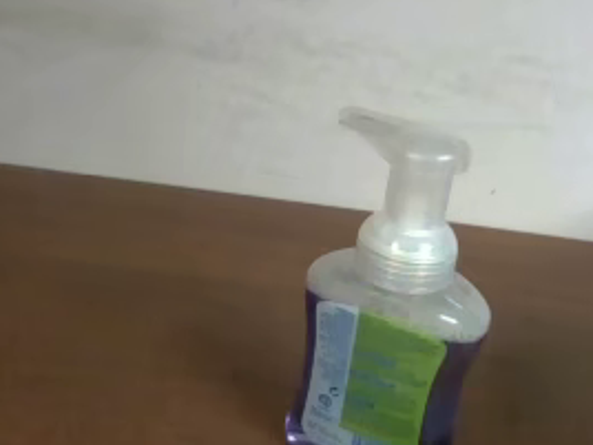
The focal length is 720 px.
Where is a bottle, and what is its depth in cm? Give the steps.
Pixel: (399, 315)
Endpoints: (307, 286), (487, 325)
Size in pixels = sqrt((487 - 307)^2 + (325 - 286)^2) = 184 px
Physical size ≈ 7.6 cm
Distance from the camera = focal length * physical size / size in pixels = 720 * 7.6 / 184 = 29.7 cm
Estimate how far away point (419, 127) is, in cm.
59.5
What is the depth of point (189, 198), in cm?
60.7
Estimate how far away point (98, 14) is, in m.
0.555
